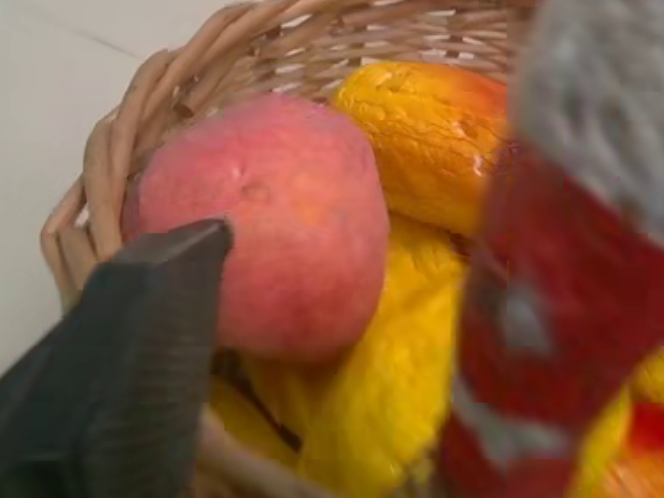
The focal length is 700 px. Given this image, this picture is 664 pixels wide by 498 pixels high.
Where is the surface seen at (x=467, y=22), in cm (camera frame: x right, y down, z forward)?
(4.7, -8.0, 23.8)

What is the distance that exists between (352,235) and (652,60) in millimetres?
95

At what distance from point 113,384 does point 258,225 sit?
3.15 inches

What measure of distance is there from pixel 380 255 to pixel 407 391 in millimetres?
33

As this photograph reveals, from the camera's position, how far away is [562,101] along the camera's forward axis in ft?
0.210

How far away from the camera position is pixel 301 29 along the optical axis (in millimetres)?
213

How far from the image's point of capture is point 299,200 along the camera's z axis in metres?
0.146

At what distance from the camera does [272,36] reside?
0.688 ft

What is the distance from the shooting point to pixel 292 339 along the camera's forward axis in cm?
15.1

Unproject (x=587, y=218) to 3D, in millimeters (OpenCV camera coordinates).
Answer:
(24, -3, 64)

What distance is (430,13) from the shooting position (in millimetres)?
233

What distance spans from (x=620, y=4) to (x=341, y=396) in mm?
105

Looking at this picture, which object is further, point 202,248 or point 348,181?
point 348,181

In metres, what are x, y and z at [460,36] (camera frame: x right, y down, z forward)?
(0.045, -0.075, 0.238)

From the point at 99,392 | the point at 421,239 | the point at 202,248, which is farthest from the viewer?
the point at 421,239

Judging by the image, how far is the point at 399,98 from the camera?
0.633ft

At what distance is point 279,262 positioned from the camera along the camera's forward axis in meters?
0.142

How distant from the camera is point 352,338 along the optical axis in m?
0.156

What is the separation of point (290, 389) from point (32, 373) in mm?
108

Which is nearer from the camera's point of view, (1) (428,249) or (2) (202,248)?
(2) (202,248)

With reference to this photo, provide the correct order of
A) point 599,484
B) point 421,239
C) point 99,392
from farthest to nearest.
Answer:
point 421,239
point 599,484
point 99,392

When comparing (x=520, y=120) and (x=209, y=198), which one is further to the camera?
(x=209, y=198)

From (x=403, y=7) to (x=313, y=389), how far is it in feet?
0.434
